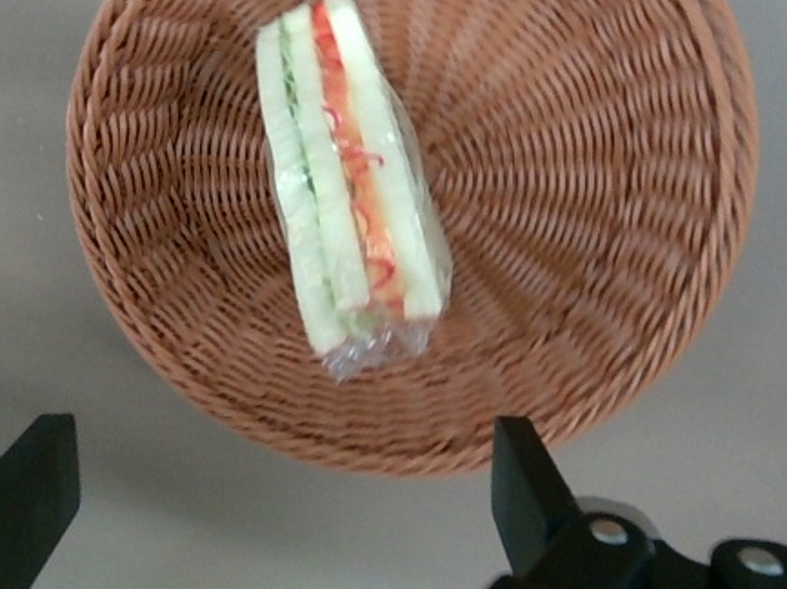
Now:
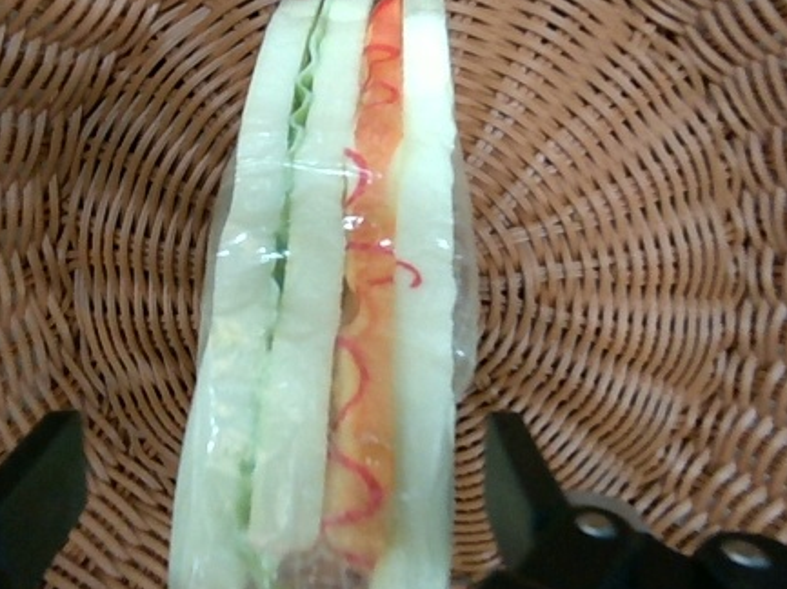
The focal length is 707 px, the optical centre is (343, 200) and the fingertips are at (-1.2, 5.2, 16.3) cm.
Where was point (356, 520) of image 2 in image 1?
[385, 284]
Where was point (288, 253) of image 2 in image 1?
[311, 173]
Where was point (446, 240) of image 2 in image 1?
[391, 136]
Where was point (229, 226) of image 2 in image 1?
[276, 171]
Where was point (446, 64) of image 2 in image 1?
[361, 33]
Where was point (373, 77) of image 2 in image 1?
[325, 57]
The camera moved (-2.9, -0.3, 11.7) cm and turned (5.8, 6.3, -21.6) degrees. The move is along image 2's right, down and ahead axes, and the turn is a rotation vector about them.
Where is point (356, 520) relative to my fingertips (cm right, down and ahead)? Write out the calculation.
Match in image 1: (385, 284)
Lens distortion: small
Corrected for the turn = (385, 284) rotated by (-5.8, -6.3, 21.6) degrees = (261, 352)
Shift in y = 352 - 520 = -168 px
Pixels from centre = 352 - 200 = 152 px
Depth = (focal length * move down - pixels from centre * move ahead) / shift = (707 * (-0.3) - 152 * 11.7) / (-168) = (-212.1 - 1778.4) / (-168) = -1990.5 / (-168) = 11.8 cm
Right of the camera = (x - centre x) * depth / focal length = (356 - 343) * 11.8 / 707 = 0.2 cm
Down from the camera = (y - centre y) * depth / focal length = (520 - 200) * 11.8 / 707 = 5.3 cm
Offset = (right, down, depth) - fingertips = (0.2, 5.3, 11.8) - (-1.2, 5.2, 16.3) = (1.4, 0.1, -4.5) cm
Between the fingers? maybe
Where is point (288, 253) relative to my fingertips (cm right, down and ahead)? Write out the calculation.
Match in image 1: (311, 173)
Lens distortion: small
Corrected for the turn = (311, 173) rotated by (-5.8, -6.3, 21.6) degrees = (233, 218)
Shift in x = 233 - 288 = -55 px
Pixels from centre = 233 - 343 = -110 px
Depth = (focal length * move right - pixels from centre * move ahead) / shift = (707 * (-2.9) - (-110) * 11.7) / (-55) = (-2050.3 - (-1287)) / (-55) = -763.3 / (-55) = 13.9 cm
Right of the camera = (x - centre x) * depth / focal length = (288 - 343) * 13.9 / 707 = -1.1 cm
Down from the camera = (y - centre y) * depth / focal length = (253 - 200) * 13.9 / 707 = 1.0 cm
Offset = (right, down, depth) - fingertips = (-1.1, 1.0, 13.9) - (-1.2, 5.2, 16.3) = (0.1, -4.2, -2.4) cm
Between the fingers? no
